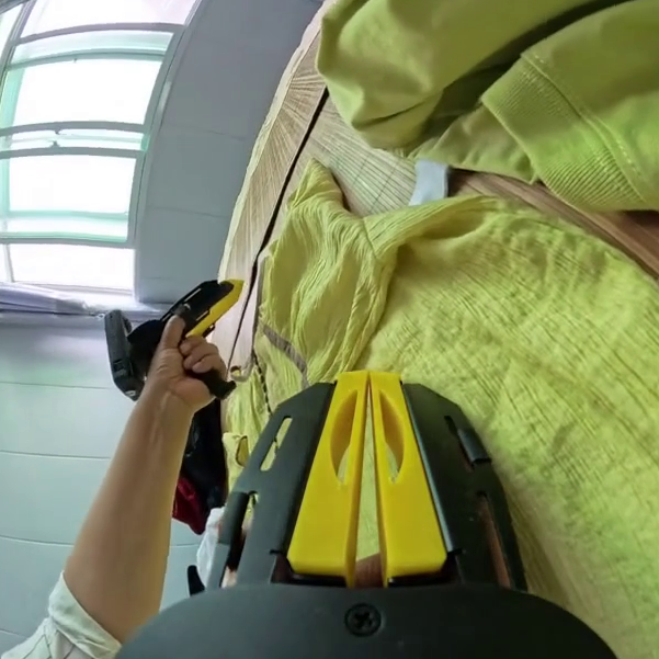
farthest of pixel <561, 245> and pixel <589, 567> - Pixel <561, 245>
farther item, pixel <188, 248> vs pixel <469, 379> - Pixel <188, 248>
distance camera to pixel <553, 542> - 79 mm
depth to pixel <201, 274> - 2757 mm
pixel <347, 150> distance from viewpoint - 365 mm
measured distance pixel <589, 567> to pixel <188, 248> - 2960 mm
range pixel <553, 542> to pixel <201, 274> - 3028 mm
